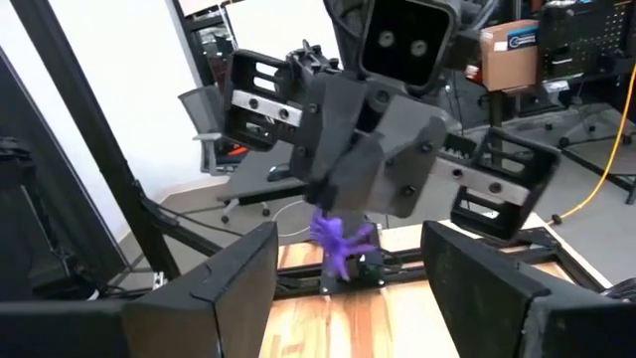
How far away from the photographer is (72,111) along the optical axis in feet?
1.669

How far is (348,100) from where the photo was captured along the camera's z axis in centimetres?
16.4

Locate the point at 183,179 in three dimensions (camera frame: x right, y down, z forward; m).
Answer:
(-1.522, 0.008, 3.461)

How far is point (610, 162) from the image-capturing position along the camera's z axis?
7.554 ft

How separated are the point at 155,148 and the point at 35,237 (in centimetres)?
283.8

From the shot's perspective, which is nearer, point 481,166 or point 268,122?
point 481,166

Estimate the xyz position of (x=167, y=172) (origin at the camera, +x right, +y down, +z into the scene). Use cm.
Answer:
(-163.6, -6.5, 333.9)

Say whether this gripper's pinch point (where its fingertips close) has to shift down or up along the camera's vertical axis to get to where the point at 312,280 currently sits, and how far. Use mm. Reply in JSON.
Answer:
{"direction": "down", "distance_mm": 187}

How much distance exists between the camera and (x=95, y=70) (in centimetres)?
271.6

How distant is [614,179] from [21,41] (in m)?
4.031

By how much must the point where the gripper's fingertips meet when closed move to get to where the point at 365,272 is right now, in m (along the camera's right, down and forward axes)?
(0.069, 0.163, 0.511)

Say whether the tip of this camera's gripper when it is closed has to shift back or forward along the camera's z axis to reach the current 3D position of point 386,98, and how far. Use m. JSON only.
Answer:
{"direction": "forward", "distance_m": 0.070}

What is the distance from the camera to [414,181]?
169 mm

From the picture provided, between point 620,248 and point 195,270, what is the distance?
2258 mm

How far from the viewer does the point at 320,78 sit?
0.560 ft

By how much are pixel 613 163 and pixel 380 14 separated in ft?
9.896

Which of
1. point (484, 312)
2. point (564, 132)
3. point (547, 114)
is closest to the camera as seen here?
point (484, 312)

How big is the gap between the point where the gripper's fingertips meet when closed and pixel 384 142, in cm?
5.5

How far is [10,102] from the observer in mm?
1918

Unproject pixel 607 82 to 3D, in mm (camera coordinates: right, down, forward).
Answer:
(1830, -624, 2053)

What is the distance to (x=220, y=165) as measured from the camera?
2805 millimetres

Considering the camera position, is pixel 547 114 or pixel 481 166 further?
pixel 547 114

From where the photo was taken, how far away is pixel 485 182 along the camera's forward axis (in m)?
0.173

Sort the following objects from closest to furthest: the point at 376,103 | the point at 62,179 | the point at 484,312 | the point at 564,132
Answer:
the point at 484,312, the point at 376,103, the point at 62,179, the point at 564,132

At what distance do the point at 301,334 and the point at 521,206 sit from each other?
48.7cm

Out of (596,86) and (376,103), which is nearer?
(376,103)

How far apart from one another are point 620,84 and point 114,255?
3660mm
